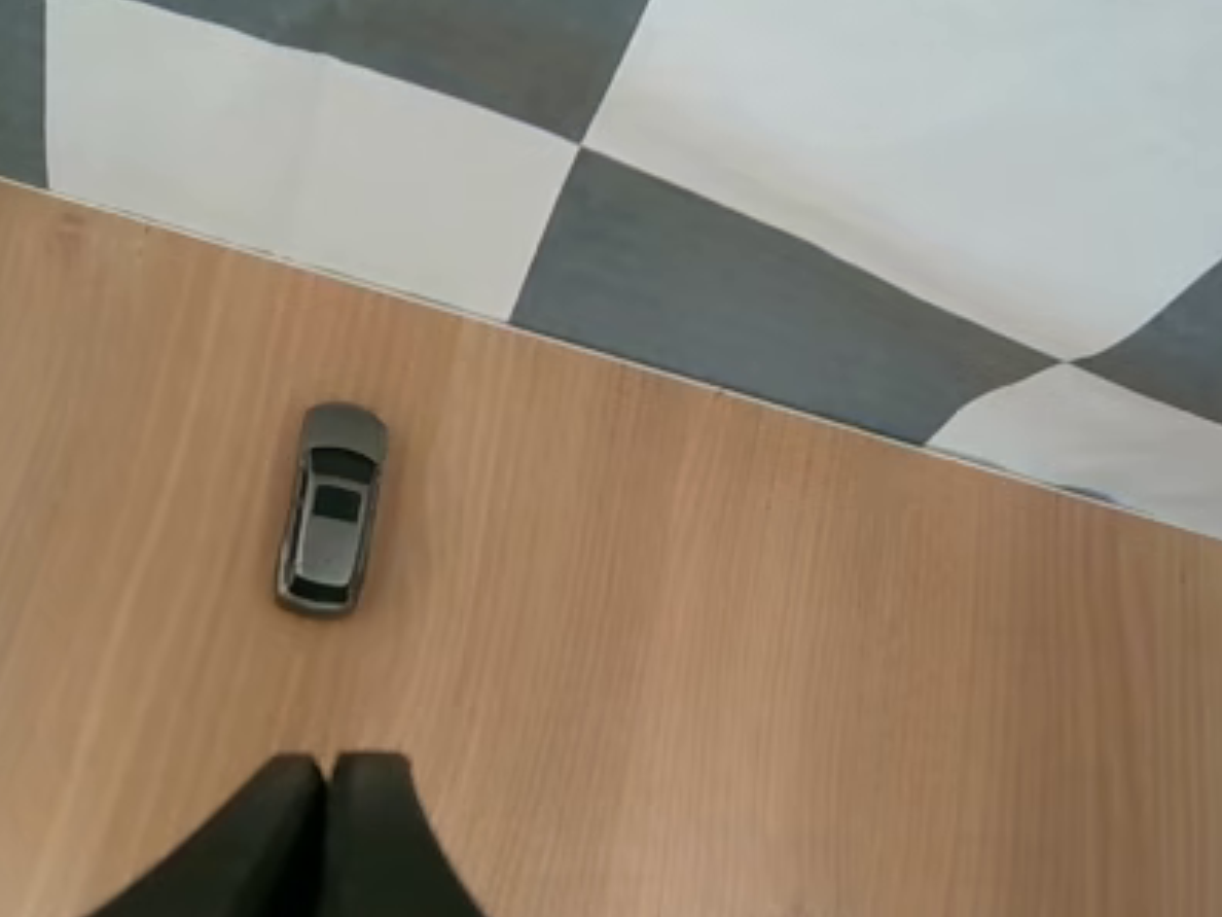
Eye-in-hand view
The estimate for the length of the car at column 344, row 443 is 7 cm.
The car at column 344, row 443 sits 37 cm from the camera.
